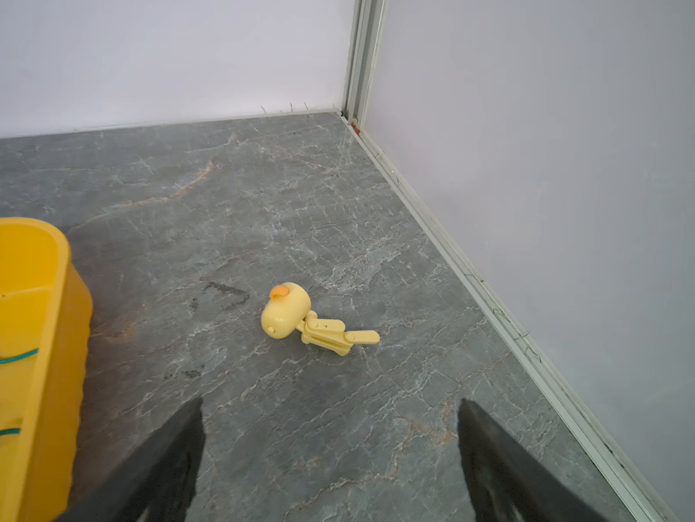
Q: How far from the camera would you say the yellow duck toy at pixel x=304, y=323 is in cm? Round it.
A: 23
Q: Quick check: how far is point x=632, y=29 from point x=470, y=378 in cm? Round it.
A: 26
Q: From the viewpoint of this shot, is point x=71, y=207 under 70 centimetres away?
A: yes
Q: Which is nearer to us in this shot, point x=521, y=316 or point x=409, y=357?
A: point x=409, y=357
